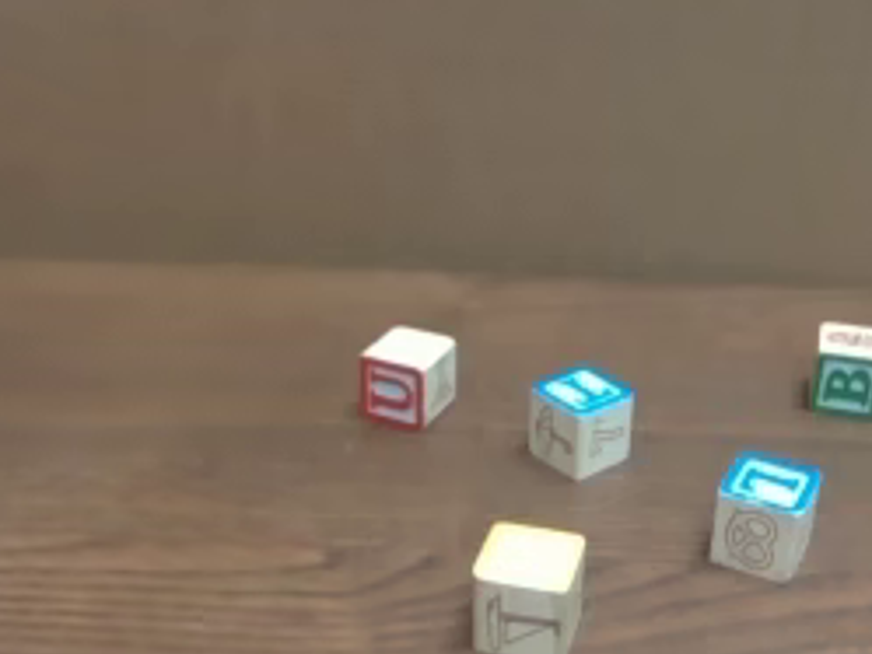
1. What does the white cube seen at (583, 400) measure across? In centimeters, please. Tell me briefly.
The white cube seen at (583, 400) measures 4.0 centimeters across.
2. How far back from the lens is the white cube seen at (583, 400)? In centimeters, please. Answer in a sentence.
Seen from the camera, the white cube seen at (583, 400) lies at a depth of 43.8 centimeters.
